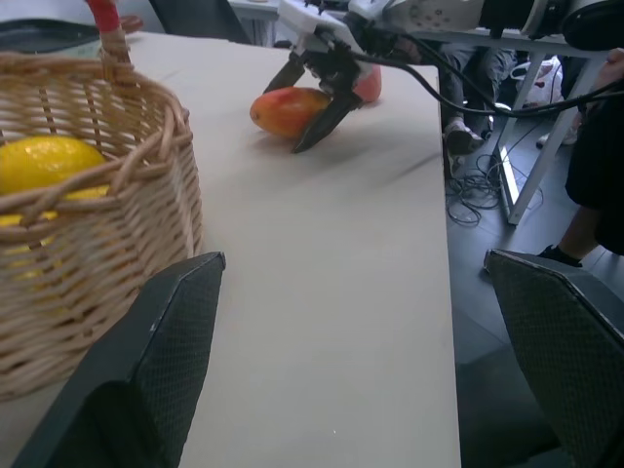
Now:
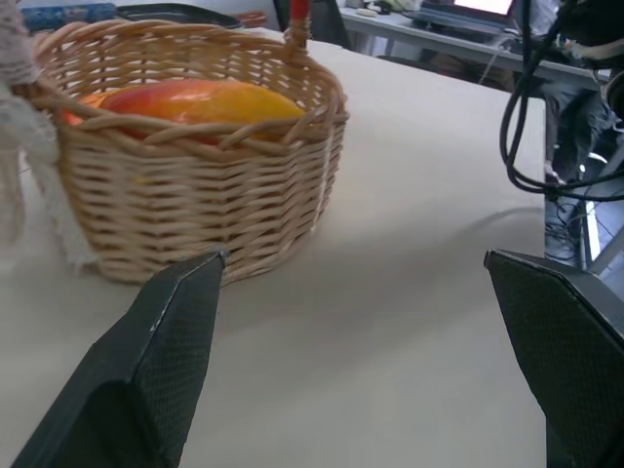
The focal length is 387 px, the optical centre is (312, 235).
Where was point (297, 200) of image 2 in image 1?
[157, 245]
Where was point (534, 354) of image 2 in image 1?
on the gripper
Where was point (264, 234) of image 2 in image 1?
[129, 295]
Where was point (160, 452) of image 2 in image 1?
on the gripper
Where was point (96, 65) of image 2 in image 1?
out of view
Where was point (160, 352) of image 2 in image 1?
on the gripper
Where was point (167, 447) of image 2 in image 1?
on the gripper
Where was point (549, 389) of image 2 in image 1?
on the gripper
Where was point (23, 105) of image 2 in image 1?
out of view
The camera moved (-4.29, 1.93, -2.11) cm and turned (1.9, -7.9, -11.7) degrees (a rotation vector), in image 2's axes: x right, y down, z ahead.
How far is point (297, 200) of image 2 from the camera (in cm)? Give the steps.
Same point in image 1: (157, 245)
Lens distortion: small
Corrected for the turn = (157, 245) rotated by (-1.9, 7.9, 11.7) degrees = (216, 232)
Parallax in x = 216 - 297 = -81 px
Pixels from centre = 216 - 312 = -96 px
Depth = (focal length * move right - pixels from centre * move ahead) / parallax = (387 * (-4.29) - (-96) * (-2.11)) / (-81) = (-1660.23 - 202.56) / (-81) = -1862.79 / (-81) = 23.0 cm
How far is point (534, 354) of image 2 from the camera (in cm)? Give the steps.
Same point in image 1: it moves with the camera, so can't triangulate
Estimated depth ≈ 8.1 cm
